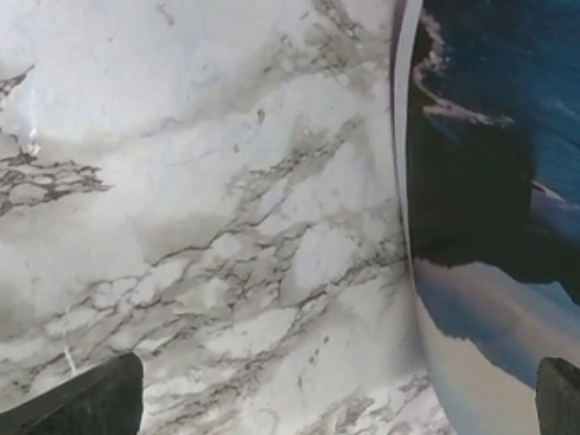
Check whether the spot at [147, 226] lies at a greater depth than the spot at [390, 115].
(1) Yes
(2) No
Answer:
(2) No
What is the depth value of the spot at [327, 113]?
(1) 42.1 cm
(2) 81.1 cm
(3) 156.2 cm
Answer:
(1) 42.1 cm
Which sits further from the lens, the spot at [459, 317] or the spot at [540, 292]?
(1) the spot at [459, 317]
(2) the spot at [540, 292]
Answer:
(1) the spot at [459, 317]
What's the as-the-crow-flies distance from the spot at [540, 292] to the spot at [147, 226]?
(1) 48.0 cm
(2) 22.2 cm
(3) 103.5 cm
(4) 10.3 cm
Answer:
(2) 22.2 cm
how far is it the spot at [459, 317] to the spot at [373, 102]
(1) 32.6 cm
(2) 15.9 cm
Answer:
(2) 15.9 cm
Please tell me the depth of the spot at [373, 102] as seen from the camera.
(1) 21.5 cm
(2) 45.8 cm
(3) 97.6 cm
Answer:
(2) 45.8 cm
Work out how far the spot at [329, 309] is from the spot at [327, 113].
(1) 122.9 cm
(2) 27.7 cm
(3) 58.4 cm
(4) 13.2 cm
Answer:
(4) 13.2 cm
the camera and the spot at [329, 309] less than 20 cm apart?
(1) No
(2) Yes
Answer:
(1) No
